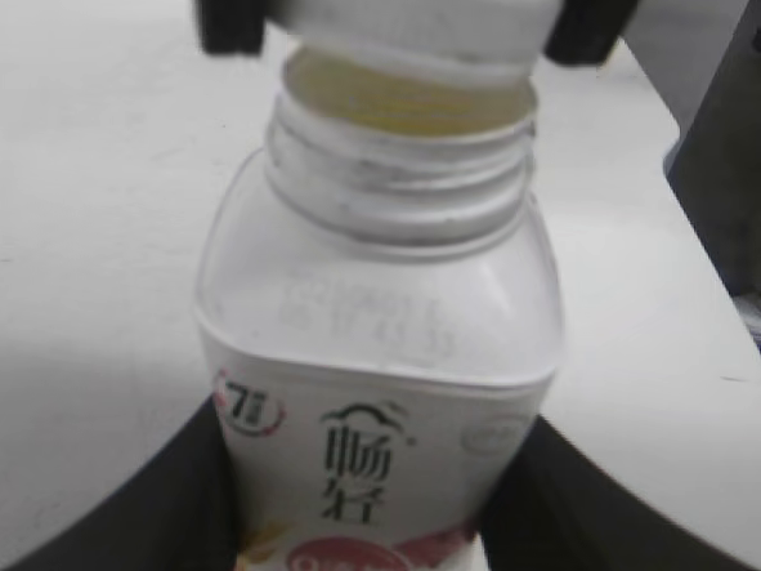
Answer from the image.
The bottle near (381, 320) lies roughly 0.05 m from the fingertips.
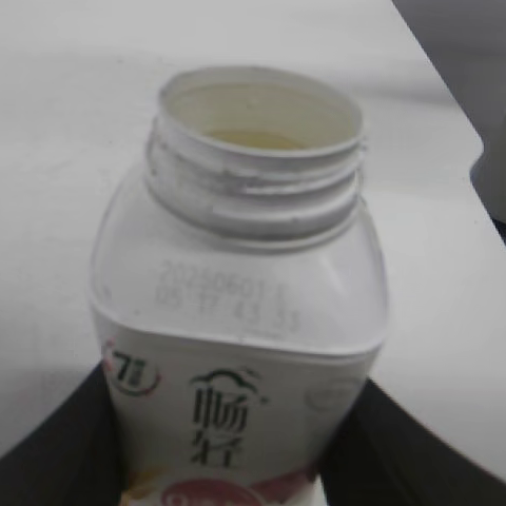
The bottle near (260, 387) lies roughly 0.04 m from the fingertips.
